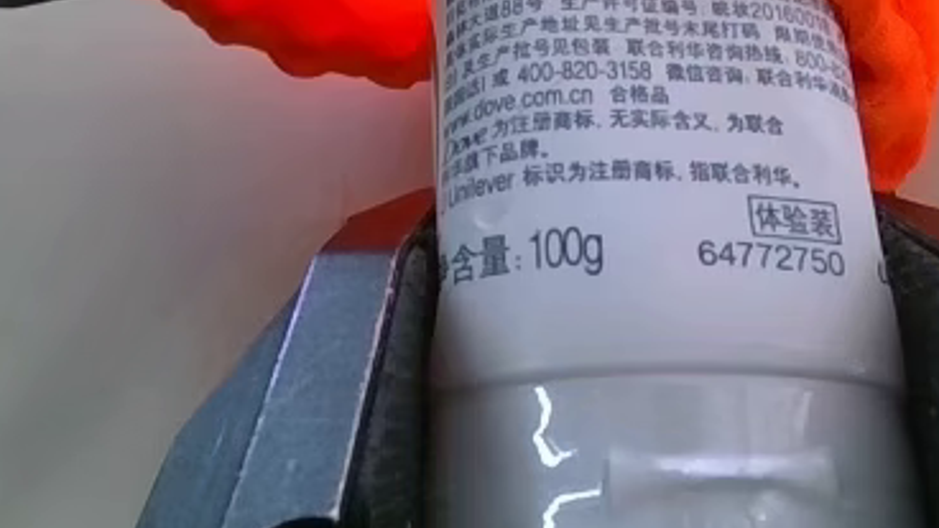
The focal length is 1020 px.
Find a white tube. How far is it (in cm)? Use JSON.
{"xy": [634, 251], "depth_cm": 7.4}
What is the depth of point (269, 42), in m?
0.141
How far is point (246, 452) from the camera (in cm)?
6.3
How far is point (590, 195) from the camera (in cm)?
7.6
